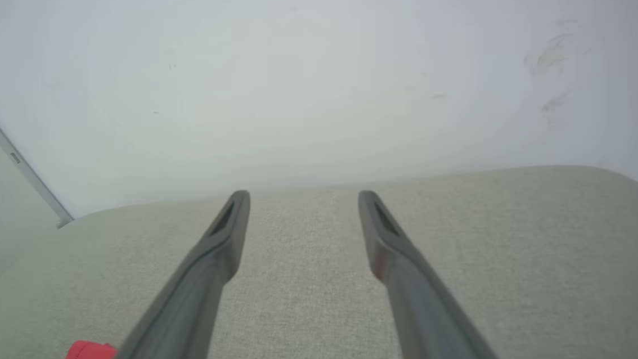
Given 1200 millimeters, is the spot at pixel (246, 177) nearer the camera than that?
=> Yep
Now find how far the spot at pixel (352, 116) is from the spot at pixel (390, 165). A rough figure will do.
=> 151 millimeters
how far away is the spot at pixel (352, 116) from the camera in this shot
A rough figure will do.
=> 612 millimeters
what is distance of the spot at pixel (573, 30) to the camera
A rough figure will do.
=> 474 millimeters
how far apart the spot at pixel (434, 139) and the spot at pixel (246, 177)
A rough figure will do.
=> 472 millimeters
